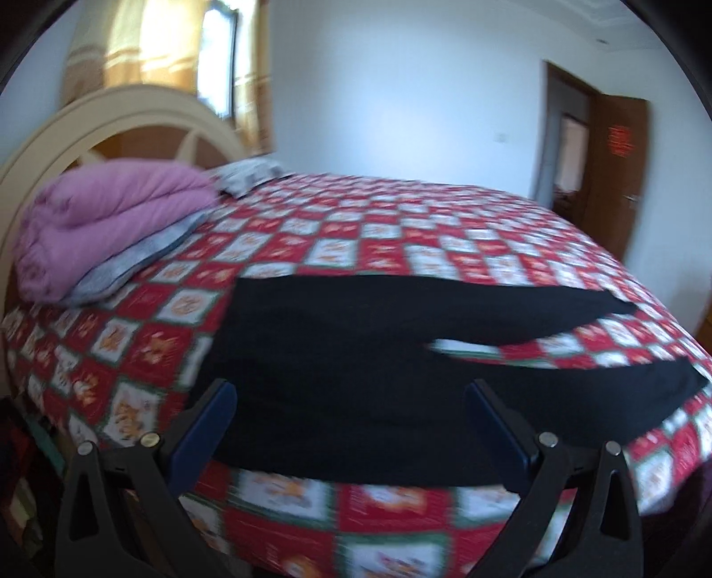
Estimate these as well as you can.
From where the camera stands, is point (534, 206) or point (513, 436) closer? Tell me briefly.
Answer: Point (513, 436), I think.
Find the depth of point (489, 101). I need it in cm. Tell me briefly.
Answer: Estimated at 168.8cm.
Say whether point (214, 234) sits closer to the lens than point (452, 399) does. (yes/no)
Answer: no
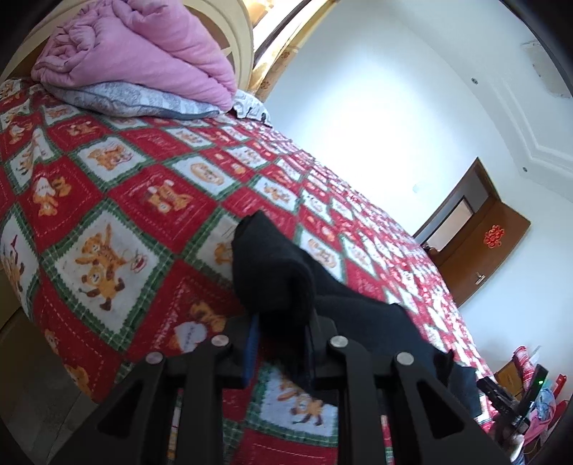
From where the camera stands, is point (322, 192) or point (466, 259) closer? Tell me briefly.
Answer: Point (322, 192), I think.
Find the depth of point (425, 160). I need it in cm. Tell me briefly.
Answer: Estimated at 206.4cm.
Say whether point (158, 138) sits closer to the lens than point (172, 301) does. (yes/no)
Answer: no
